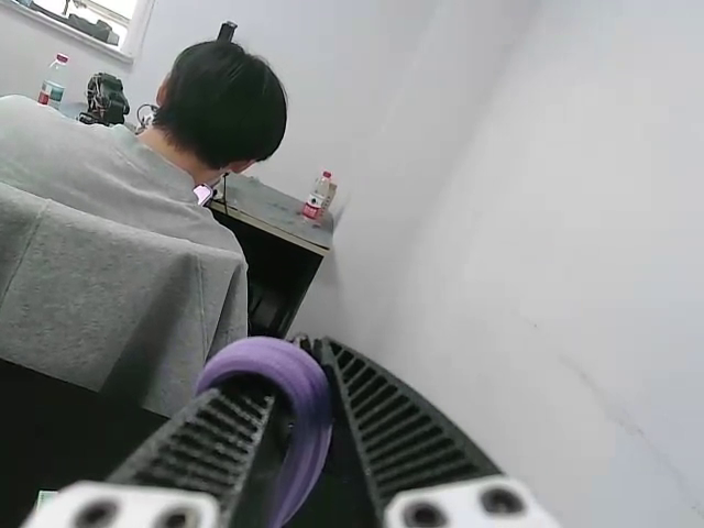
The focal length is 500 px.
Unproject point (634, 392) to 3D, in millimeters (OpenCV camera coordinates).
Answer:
(374, 172, 647)

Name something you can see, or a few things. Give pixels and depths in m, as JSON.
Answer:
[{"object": "purple tape roll", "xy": [288, 409], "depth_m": 0.111}]

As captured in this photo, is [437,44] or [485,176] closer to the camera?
[485,176]

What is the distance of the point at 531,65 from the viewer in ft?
4.78

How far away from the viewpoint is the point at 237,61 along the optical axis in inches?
29.52

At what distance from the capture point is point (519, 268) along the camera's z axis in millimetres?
1044

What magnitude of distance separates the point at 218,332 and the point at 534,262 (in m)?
0.64

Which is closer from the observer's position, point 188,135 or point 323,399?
point 323,399

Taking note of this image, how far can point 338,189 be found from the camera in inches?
88.76

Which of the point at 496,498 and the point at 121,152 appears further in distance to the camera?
the point at 121,152

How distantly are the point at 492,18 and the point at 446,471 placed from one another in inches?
81.08

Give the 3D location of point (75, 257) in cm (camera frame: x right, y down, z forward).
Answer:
(-32.2, -0.1, 60.0)

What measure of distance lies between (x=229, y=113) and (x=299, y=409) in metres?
0.70

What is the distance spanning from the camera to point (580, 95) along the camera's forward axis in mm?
1105

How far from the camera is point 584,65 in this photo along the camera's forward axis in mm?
1146

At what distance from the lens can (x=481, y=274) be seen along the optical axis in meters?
1.20

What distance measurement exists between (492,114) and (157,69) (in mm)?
1586

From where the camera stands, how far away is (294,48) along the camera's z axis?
218.7 centimetres
